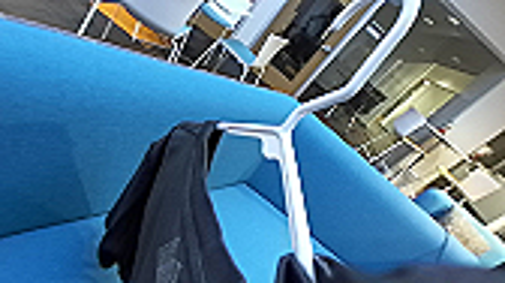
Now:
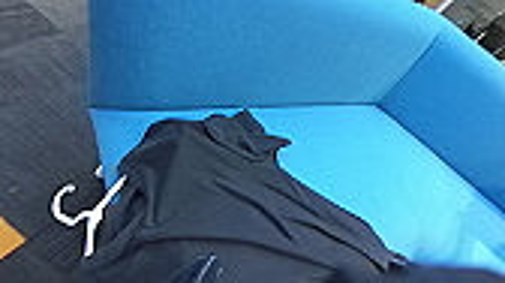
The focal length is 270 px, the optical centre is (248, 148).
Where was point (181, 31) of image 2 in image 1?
out of view
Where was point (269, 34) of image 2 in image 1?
[49, 147]
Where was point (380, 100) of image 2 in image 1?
[248, 178]
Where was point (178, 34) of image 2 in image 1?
out of view
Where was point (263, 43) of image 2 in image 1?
[42, 158]
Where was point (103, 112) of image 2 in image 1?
out of view
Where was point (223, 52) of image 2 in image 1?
out of view
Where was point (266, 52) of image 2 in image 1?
[53, 166]
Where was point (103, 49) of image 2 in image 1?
out of view
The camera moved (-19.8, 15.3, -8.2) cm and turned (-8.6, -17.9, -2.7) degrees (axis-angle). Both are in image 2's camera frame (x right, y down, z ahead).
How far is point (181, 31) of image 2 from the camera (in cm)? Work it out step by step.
Match in image 1: out of view, so can't triangulate
Depth ≈ 45.1 cm
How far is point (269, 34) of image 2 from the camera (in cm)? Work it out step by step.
Match in image 1: (49, 147)
Lens distortion: small
Without the rotation = (49, 147) rotated by (8.6, 17.9, 2.7) degrees = (157, 103)
Disparity in x = 157 - 269 = -112 px
Pixels from centre = 157 - 248 = -91 px
Depth = (focal length × move right - pixels from centre × move ahead) / disparity = (270 × (-19.8) - (-91) × (-8.2)) / (-112) = (-5346 - 746.2) / (-112) = -6092.2 / (-112) = 54.4 cm
